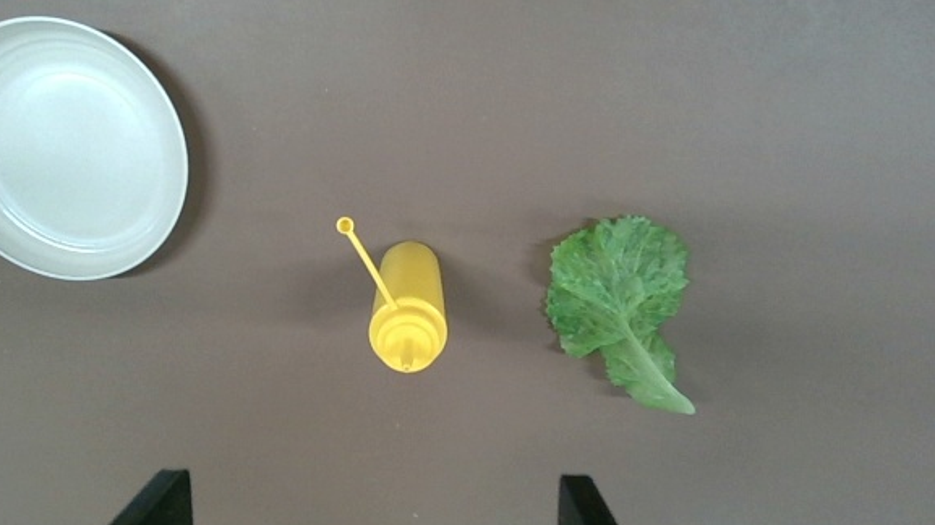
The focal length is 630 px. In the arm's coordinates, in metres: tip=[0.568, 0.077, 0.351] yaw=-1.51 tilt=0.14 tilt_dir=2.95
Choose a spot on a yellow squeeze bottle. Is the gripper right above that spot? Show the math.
Yellow squeeze bottle: at (409, 321)
Where the gripper would land: (419, 223)
Error right in the picture: about -0.003 m
Error up in the picture: about -0.029 m
Picture right, in the arm's axes = (cos(yaw), sin(yaw)) = (cos(-1.51), sin(-1.51)) = (0.061, -0.998)
Picture up, in the arm's axes = (-sin(yaw), cos(yaw)) = (0.998, 0.061)
Move = error right * picture right + error up * picture up = -0.003 * (0.061, -0.998) + (-0.029) * (0.998, 0.061) = (-0.029, 0.001) m
Target = tip + move = (0.568, 0.077) + (-0.029, 0.001) = (0.539, 0.078) m
Length of the move = sqrt((-0.029)^2 + 0.001^2) = 0.029 m
Lined up (within 0.02 m)? 0.029 >= 0.02, so no
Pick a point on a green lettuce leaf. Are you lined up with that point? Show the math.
Green lettuce leaf: at (618, 273)
Where the gripper would land: (419, 223)
Error right in the picture: about 0.156 m
Error up in the picture: about -0.037 m
Picture right, in the arm's axes = (cos(yaw), sin(yaw)) = (cos(-1.51), sin(-1.51)) = (0.061, -0.998)
Picture up, in the arm's axes = (-sin(yaw), cos(yaw)) = (0.998, 0.061)
Move = error right * picture right + error up * picture up = 0.156 * (0.061, -0.998) + (-0.037) * (0.998, 0.061) = (-0.027, -0.158) m
Target = tip + move = (0.568, 0.077) + (-0.027, -0.158) = (0.541, -0.081) m
Length of the move = sqrt((-0.027)^2 + (-0.158)^2) = 0.160 m
Lined up (within 0.02 m)? 0.160 >= 0.02, so no
